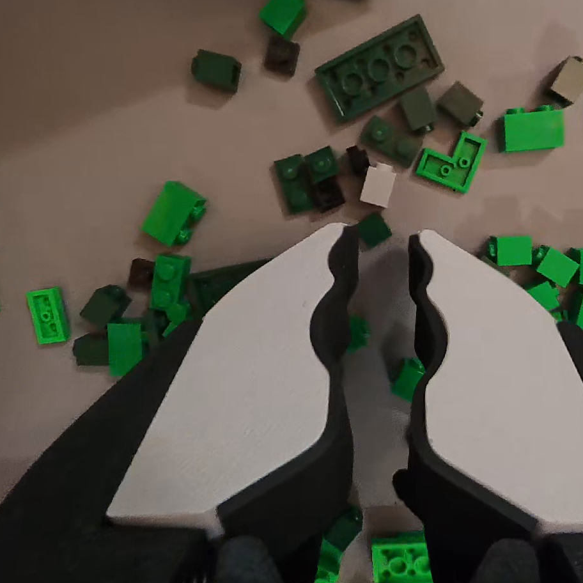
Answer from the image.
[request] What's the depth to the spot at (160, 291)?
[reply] About 15.7cm.
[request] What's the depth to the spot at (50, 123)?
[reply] About 16.1cm.
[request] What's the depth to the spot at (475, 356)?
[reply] About 8.3cm.
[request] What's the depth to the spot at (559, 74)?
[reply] About 12.4cm.
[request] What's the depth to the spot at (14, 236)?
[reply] About 17.0cm.
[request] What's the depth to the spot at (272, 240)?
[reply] About 15.5cm.
